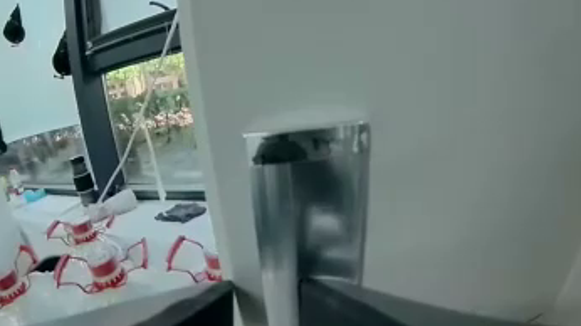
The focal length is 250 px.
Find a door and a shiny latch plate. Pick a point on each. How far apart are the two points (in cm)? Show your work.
Door: pixel (430, 36), depth ≈ 8.3 cm
Shiny latch plate: pixel (313, 204), depth ≈ 9.3 cm
Offset in the image plane ≈ 8.1 cm
Depth offset = 9.3 - 8.3 = 1.0 cm
Distance = √(offset in the image plane² + depth offset²) = √(8.1² + 1.0²) = 8.2 cm
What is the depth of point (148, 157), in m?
1.145
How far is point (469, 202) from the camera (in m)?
0.094
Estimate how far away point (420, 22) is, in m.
0.083
